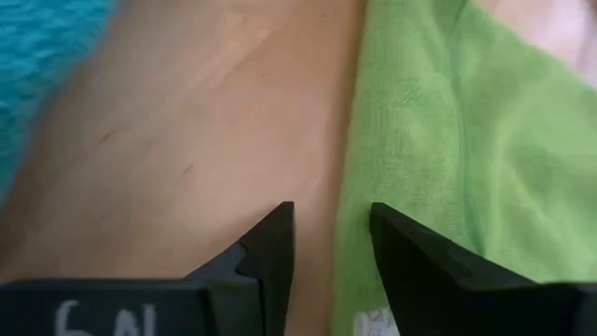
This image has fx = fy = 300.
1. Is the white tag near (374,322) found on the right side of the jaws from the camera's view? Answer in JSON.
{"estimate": true}
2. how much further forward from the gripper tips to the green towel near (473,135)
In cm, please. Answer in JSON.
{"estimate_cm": 5.2}
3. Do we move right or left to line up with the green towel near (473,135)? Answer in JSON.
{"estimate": "right"}
